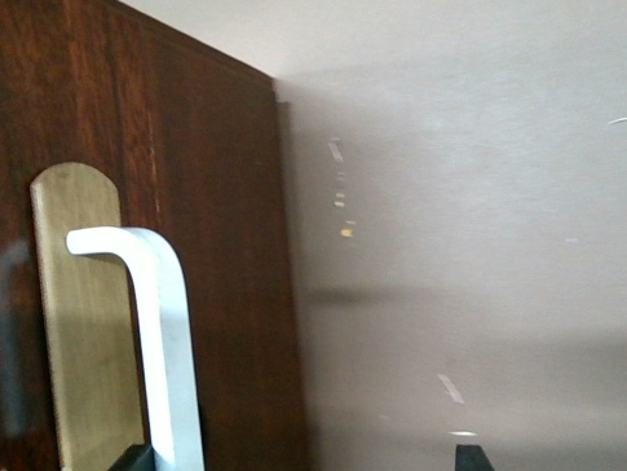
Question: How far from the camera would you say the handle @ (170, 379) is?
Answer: 0.139 meters

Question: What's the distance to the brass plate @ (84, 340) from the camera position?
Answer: 0.148 meters

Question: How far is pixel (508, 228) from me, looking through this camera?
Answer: 0.237 meters

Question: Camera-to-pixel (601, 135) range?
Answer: 0.216 meters

